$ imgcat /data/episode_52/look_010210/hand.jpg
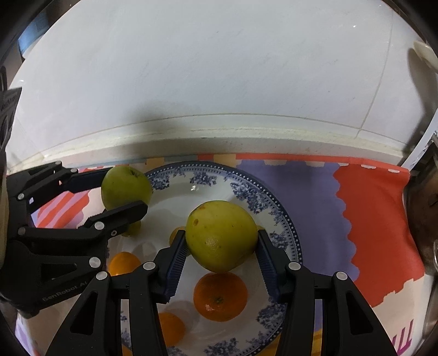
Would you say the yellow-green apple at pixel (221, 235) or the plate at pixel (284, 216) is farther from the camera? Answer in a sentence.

The plate, it's more distant.

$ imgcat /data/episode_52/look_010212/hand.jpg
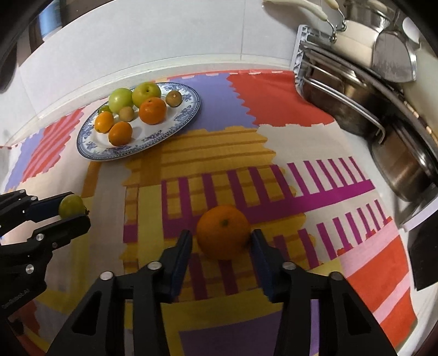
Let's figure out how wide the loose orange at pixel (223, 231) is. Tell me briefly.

Just about 4.0 centimeters.

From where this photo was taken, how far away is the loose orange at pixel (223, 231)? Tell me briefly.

Around 10.7 centimeters.

